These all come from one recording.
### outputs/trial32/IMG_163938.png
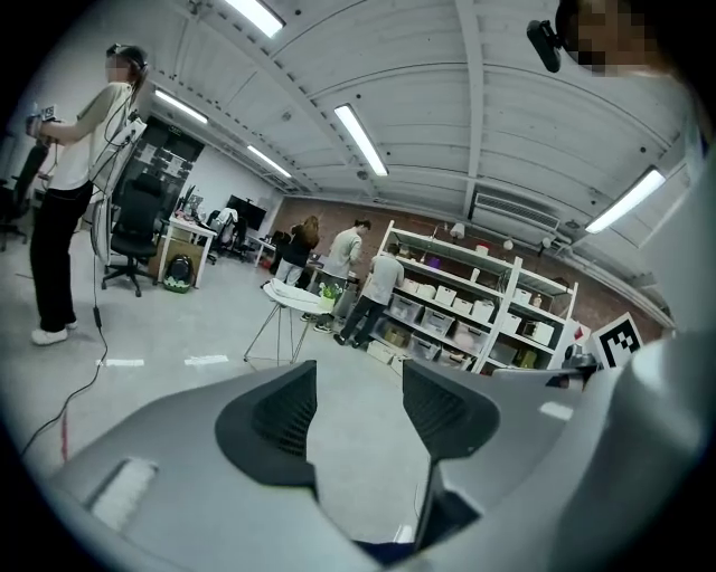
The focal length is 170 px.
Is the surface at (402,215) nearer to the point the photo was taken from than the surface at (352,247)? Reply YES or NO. NO
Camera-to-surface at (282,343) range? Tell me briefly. 5.1 ft, roughly.
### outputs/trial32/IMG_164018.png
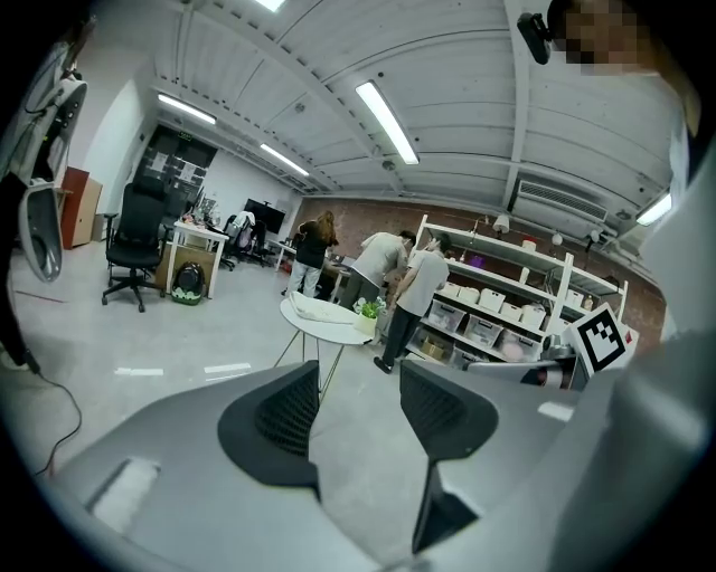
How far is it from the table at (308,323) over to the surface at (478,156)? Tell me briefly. Around 8.0 ft, point to point.
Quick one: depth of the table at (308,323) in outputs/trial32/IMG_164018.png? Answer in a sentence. The table at (308,323) in outputs/trial32/IMG_164018.png sits about 2.2 ft away.
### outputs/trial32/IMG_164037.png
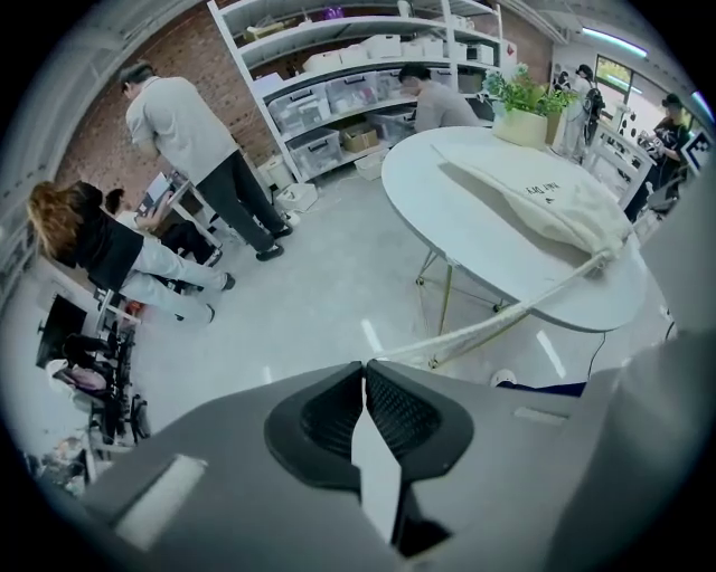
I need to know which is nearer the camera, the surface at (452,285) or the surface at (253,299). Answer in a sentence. The surface at (452,285) is closer.
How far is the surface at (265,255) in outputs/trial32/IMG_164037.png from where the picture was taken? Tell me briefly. Roughly 3.8 ft from the viewpoint.
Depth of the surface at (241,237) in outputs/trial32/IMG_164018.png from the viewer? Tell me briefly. Close to 9.2 ft.
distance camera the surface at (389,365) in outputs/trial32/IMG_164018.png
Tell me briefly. About 5.4 ft from the camera.
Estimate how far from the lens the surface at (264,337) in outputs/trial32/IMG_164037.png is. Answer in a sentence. Its depth is about 2.9 ft.
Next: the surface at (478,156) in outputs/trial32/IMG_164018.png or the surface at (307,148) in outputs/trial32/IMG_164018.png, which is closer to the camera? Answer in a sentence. It's the surface at (478,156) in outputs/trial32/IMG_164018.png.
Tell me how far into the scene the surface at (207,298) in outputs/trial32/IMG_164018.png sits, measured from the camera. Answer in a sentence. The camera is 5.1 ft from the surface at (207,298) in outputs/trial32/IMG_164018.png.
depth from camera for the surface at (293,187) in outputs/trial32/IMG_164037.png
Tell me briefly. 4.9 ft.
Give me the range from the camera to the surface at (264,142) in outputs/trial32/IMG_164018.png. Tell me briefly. Depth: 8.1 ft.
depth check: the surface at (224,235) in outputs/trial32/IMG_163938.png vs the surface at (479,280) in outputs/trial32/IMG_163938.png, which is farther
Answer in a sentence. The more distant is the surface at (224,235) in outputs/trial32/IMG_163938.png.
